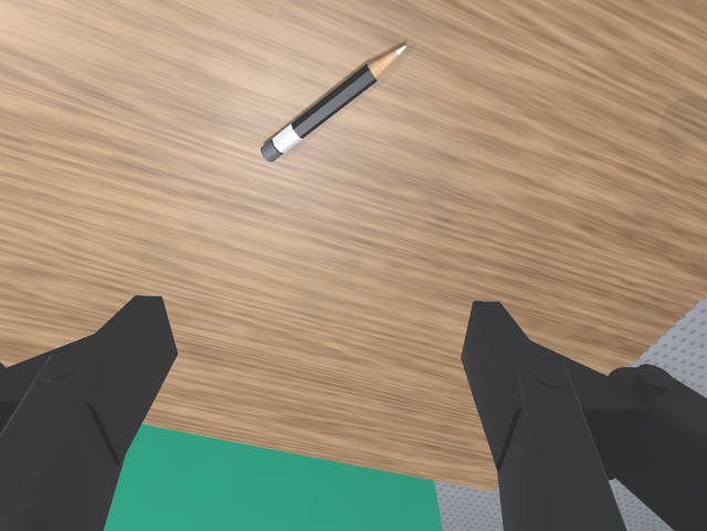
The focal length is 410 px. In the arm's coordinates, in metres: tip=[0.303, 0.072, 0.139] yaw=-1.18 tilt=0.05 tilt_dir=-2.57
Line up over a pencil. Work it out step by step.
Pencil: at (328, 106)
Spot straight below the gripper: (338, 103)
Error right in the picture ~ -0.006 m
Error up in the picture ~ -0.002 m
Picture right, in the arm's axes = (cos(yaw), sin(yaw)) = (cos(-1.18), sin(-1.18)) = (0.381, -0.925)
Picture up, in the arm's axes = (-sin(yaw), cos(yaw)) = (0.925, 0.381)
Move = error right * picture right + error up * picture up = -0.006 * (0.381, -0.925) + (-0.002) * (0.925, 0.381) = (-0.004, 0.005) m
Target = tip + move = (0.303, 0.072) + (-0.004, 0.005) = (0.299, 0.077) m
Length of the move = sqrt((-0.004)**2 + 0.005**2) = 0.006 m
Lined up before the move (within 0.02 m)? 0.006 < 0.02, so yes
